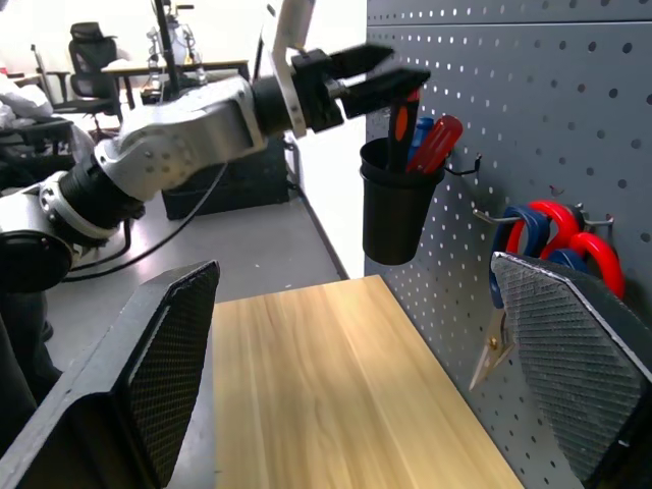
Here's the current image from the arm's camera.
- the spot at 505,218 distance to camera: 26.3 centimetres
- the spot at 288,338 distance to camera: 56.1 centimetres
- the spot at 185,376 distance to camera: 7.8 centimetres
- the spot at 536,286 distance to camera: 8.6 centimetres
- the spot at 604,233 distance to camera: 24.7 centimetres
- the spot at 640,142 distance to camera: 21.8 centimetres
